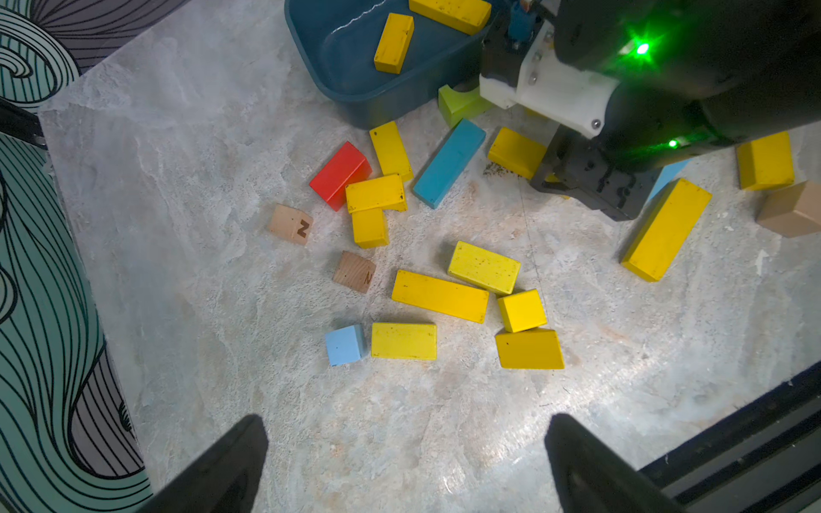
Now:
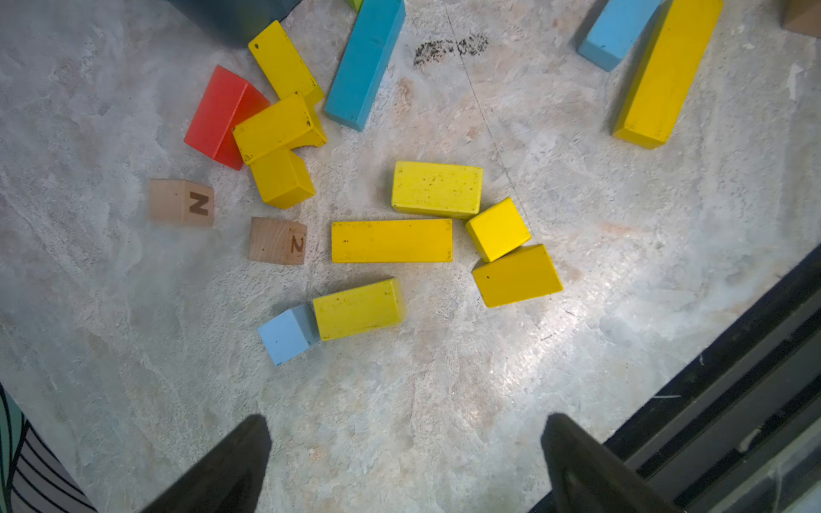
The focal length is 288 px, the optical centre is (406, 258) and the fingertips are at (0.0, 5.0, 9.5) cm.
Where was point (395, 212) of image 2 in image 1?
[446, 274]
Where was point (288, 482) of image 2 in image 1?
[306, 469]
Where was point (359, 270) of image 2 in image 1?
[408, 310]
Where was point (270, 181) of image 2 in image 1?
[363, 228]
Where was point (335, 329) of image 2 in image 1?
[384, 350]
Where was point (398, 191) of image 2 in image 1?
[455, 262]
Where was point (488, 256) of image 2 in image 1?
[512, 328]
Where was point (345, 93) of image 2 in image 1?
[430, 181]
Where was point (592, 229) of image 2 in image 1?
[594, 329]
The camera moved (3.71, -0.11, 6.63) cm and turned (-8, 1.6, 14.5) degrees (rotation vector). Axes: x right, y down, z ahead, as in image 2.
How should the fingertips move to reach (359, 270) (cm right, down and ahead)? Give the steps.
Match in image 1: (408, 310)
Lens distortion: small
With the camera's turn undone = (408, 310) rotated by (8, -1.6, -14.5) degrees = (408, 269)
Parallax in x = 408 - 359 = 49 px
Pixels from centre = 408 - 406 = 2 px
Depth = (focal length × move right - pixels from centre × move ahead) / parallax = (288 × 3.71 - 2 × 6.63) / 49 = (1068.48 - 13.26) / 49 = 1055.22 / 49 = 21.5 cm
Right of the camera = (x - centre x) × depth / focal length = (359 - 406) × 21.5 / 288 = -3.5 cm
Down from the camera = (y - centre y) × depth / focal length = (270 - 258) × 21.5 / 288 = 0.9 cm
Offset = (right, down, depth) - fingertips = (-3.5, 0.9, 21.5) - (0.0, 5.0, 9.5) = (-3.5, -4.1, 12.0) cm
Between the fingers? no
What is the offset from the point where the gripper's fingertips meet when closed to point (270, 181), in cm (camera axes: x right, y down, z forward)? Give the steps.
Match in image 1: (363, 228)
Lens distortion: small
With the camera's turn undone = (363, 228) rotated by (8, -1.6, -14.5) degrees = (342, 200)
Parallax in x = 342 - 270 = 72 px
Pixels from centre = 342 - 406 = -64 px
Depth = (focal length × move right - pixels from centre × move ahead) / parallax = (288 × 3.71 - (-64) × 6.63) / 72 = (1068.48 - (-424.32)) / 72 = 1492.8 / 72 = 20.7 cm
Right of the camera ≈ -9.8 cm
Down from the camera ≈ -5.2 cm
Offset = (right, down, depth) - fingertips = (-9.8, -5.2, 20.7) - (0.0, 5.0, 9.5) = (-9.8, -10.2, 11.2) cm
Between the fingers? no
